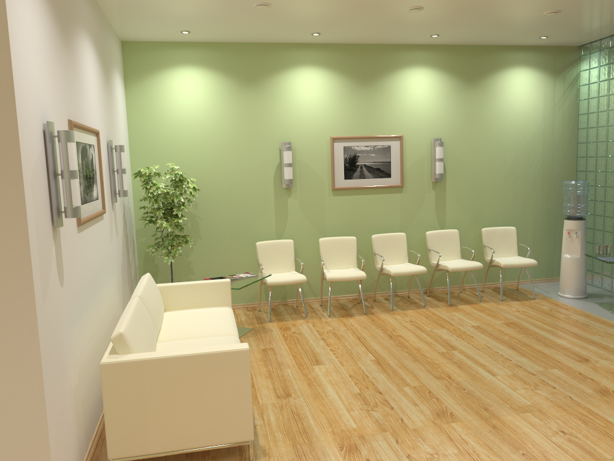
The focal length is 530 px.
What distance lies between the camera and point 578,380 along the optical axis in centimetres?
438

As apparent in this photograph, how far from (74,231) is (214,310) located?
1.81 m

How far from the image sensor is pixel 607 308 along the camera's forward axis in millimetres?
6354

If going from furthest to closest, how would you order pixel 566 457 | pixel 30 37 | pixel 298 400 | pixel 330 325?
pixel 330 325 > pixel 298 400 > pixel 566 457 > pixel 30 37

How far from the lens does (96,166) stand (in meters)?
4.29

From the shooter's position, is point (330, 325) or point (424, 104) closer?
point (330, 325)

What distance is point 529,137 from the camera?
7494 mm

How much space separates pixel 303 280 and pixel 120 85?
306cm

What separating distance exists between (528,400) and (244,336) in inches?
116

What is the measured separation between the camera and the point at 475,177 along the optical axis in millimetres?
7401

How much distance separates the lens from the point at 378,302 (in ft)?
23.0

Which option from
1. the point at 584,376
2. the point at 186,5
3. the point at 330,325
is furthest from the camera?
the point at 330,325

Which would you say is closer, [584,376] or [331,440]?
[331,440]

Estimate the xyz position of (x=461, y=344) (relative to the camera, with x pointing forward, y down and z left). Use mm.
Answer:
(5309, 1141, -1542)

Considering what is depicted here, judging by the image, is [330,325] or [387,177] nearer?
[330,325]

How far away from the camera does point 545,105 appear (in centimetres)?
749

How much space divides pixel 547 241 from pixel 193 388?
245 inches

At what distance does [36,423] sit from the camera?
264cm

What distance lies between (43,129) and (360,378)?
3117 millimetres

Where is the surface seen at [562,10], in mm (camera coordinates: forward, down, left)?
(5598, -2314, -2692)

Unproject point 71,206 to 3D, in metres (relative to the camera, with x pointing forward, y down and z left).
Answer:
(2.94, -0.13, 1.30)

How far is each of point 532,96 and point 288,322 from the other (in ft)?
15.2

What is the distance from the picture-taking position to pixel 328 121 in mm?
6899
